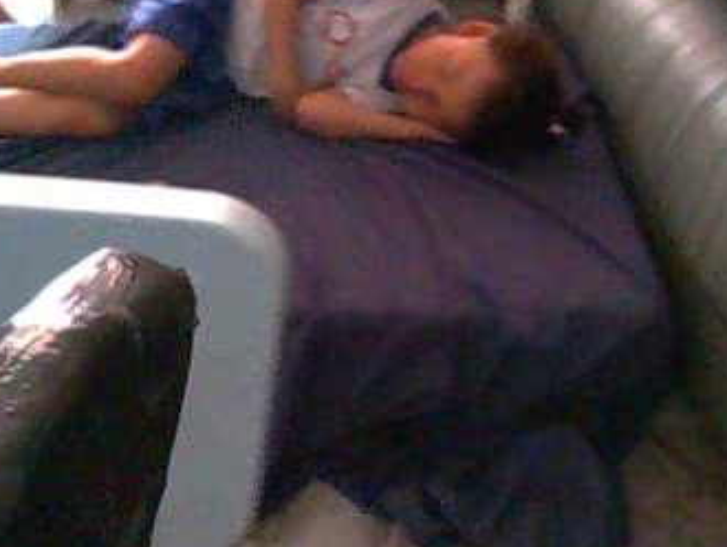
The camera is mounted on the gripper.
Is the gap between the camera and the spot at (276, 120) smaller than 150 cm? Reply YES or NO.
YES

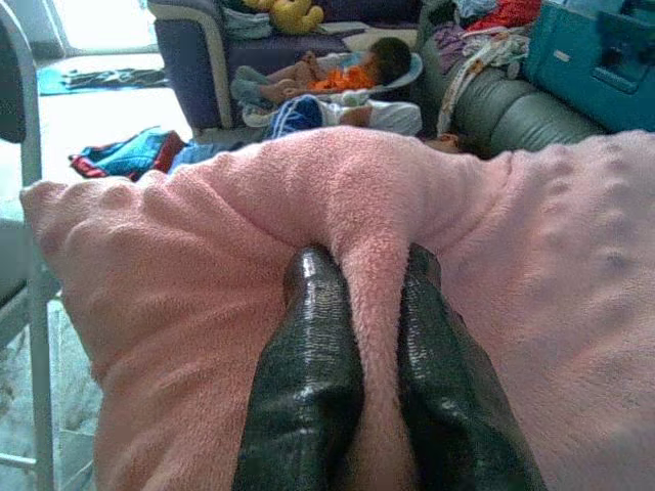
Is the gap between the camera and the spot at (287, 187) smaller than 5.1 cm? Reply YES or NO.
NO

